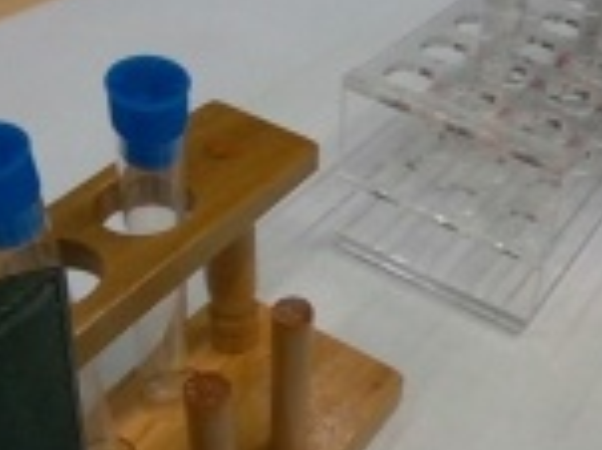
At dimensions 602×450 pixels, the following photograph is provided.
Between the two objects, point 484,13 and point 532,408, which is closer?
point 532,408

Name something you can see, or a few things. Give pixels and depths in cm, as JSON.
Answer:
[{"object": "wooden rack", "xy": [209, 392], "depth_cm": 18.0}]

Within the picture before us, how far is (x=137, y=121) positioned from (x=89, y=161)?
19.6 cm

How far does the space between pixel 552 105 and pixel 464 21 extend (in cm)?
6.3

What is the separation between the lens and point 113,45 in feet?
1.434

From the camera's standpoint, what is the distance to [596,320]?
0.297 metres

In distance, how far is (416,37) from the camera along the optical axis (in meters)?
0.305

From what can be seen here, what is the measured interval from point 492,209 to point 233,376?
0.108m

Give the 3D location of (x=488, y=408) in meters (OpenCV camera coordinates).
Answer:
(0.060, 0.058, 0.267)

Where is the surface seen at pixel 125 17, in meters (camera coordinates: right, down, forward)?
(-0.087, -0.105, 0.461)

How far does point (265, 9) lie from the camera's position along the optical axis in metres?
0.473

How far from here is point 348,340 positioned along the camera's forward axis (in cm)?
28.9

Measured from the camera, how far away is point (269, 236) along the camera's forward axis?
33.0cm

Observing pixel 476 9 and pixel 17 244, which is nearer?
pixel 17 244

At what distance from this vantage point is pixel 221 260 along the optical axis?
24.1 cm

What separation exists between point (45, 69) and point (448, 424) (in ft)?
0.856

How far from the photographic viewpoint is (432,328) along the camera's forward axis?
0.964ft

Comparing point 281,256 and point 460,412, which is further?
point 281,256
